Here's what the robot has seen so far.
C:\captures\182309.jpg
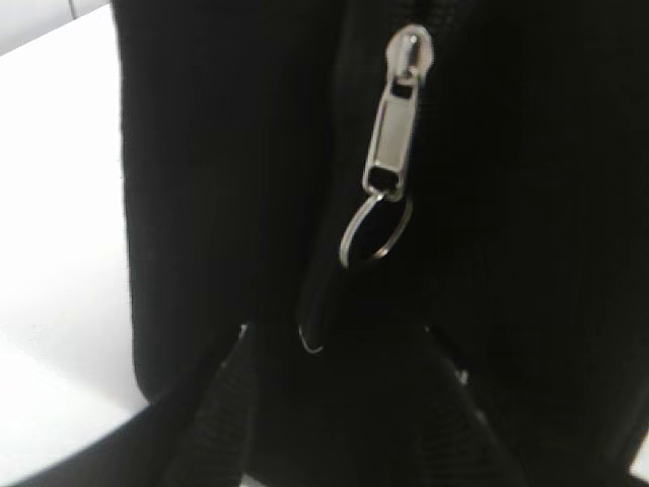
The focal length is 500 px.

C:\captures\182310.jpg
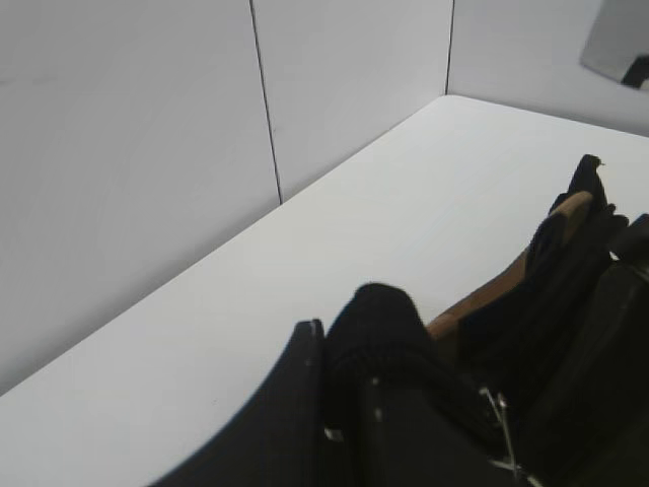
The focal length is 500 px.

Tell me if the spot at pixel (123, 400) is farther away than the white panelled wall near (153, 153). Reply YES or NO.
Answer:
NO
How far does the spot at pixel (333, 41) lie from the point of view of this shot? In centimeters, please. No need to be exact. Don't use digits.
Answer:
Fifty-nine centimetres
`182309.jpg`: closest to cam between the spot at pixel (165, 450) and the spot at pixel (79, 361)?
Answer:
The spot at pixel (165, 450)
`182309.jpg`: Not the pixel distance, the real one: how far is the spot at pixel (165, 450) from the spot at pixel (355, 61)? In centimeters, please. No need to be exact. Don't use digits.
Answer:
Nine centimetres
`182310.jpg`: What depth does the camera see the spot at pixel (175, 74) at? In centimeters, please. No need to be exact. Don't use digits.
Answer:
Forty-five centimetres
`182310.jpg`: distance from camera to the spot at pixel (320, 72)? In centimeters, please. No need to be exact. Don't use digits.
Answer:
Fifty-nine centimetres
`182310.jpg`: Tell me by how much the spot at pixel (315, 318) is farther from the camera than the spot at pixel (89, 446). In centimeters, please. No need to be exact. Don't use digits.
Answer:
Nine centimetres
